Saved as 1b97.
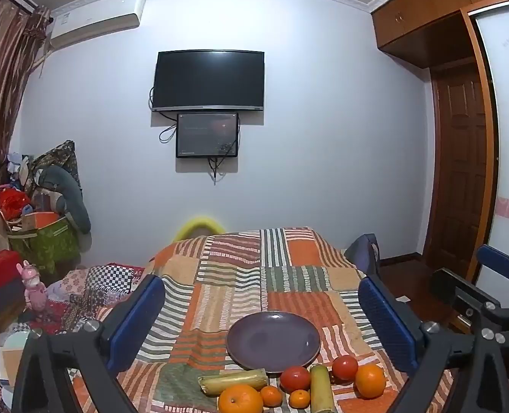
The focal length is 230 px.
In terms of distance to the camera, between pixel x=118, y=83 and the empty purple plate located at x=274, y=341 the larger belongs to pixel x=118, y=83.
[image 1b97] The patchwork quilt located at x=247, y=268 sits 0.73 metres from the camera.
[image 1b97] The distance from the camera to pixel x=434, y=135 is 1.69 metres.
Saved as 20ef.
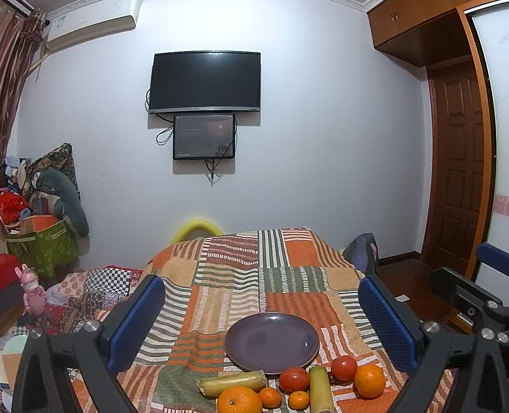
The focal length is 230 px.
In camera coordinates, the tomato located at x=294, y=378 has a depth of 0.29 metres.
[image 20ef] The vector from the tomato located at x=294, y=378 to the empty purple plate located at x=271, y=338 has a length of 0.15 metres.
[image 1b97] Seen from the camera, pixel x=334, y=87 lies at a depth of 1.53 metres.
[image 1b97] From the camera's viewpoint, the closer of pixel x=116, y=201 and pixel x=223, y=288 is pixel x=223, y=288.
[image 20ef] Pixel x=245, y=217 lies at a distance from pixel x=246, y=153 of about 0.43 metres.
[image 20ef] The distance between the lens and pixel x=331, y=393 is 0.27 metres.
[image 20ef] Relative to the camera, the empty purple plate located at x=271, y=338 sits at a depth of 0.44 metres.
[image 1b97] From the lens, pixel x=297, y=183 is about 1.63 metres away.
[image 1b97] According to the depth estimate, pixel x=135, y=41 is 1.22 metres from the camera.
